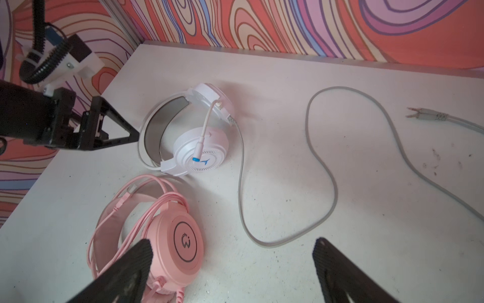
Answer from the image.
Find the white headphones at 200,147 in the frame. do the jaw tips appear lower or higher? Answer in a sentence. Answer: The jaw tips are lower in the frame.
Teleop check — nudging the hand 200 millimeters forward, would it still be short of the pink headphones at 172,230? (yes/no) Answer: no
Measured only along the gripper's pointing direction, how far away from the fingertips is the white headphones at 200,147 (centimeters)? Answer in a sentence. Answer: Ignoring sideways offset, the white headphones at 200,147 is ahead of the fingertips along the gripper's pointing direction by 12.8 centimeters.
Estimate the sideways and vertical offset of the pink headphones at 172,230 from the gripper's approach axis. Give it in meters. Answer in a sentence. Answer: The sideways and vertical offset from the gripper's axis to the pink headphones at 172,230 is 0.081 meters to the left and 0.110 meters down.
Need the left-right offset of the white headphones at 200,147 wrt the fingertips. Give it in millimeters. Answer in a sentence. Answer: Relative to the jaws, the side-to-side position of the white headphones at 200,147 is 37 millimeters to the left.
